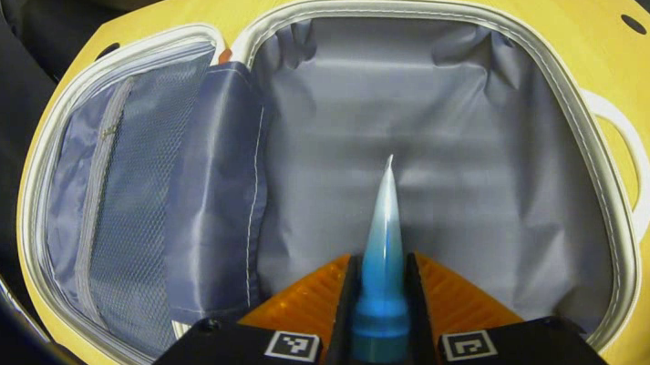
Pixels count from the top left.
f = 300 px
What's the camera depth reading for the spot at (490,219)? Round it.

The spot at (490,219) has a depth from the camera of 17 centimetres.

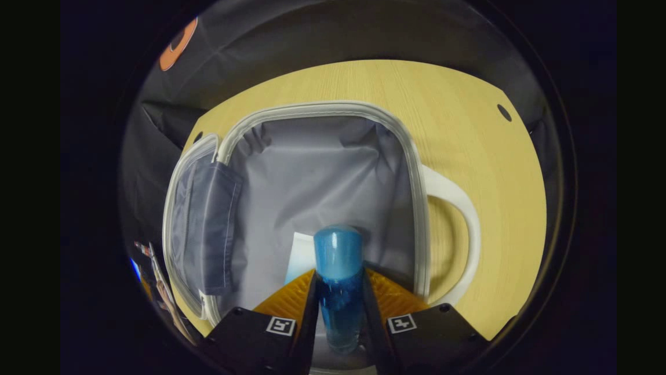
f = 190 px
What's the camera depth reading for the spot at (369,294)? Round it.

The spot at (369,294) has a depth from the camera of 9 centimetres.

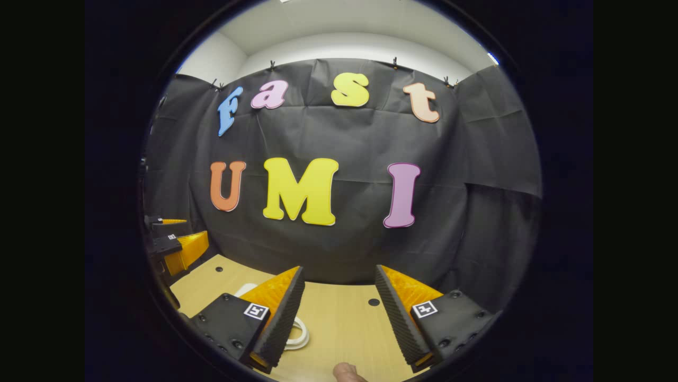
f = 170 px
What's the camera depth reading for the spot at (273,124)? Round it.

The spot at (273,124) has a depth from the camera of 68 centimetres.

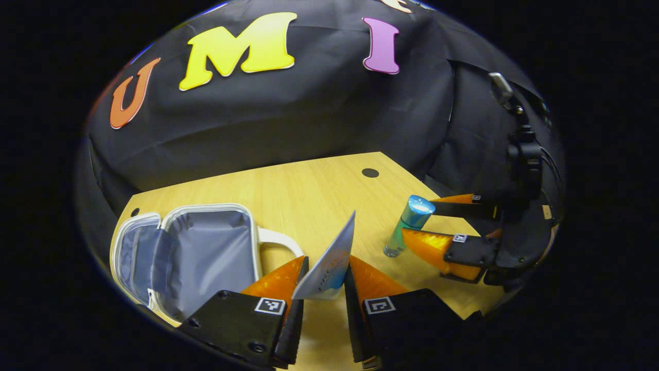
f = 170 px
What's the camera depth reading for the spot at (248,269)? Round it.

The spot at (248,269) has a depth from the camera of 22 centimetres.

